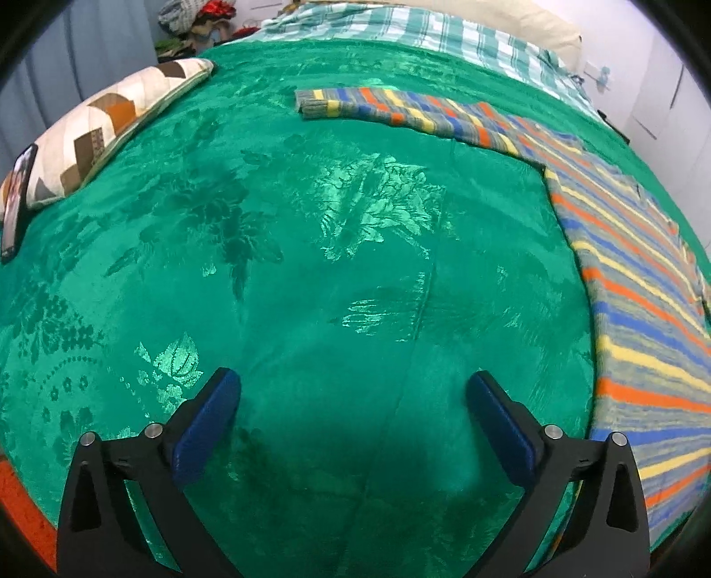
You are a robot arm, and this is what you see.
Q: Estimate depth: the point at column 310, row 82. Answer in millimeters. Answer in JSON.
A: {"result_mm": 237}
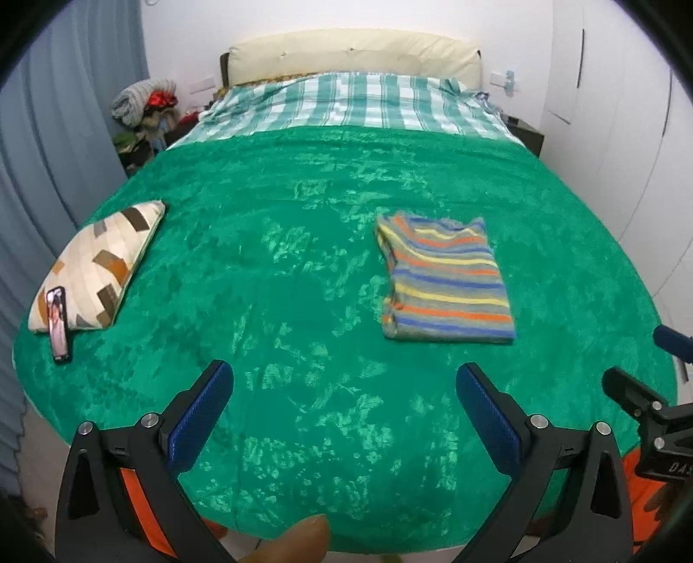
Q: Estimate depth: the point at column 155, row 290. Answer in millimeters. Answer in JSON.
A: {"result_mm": 390}
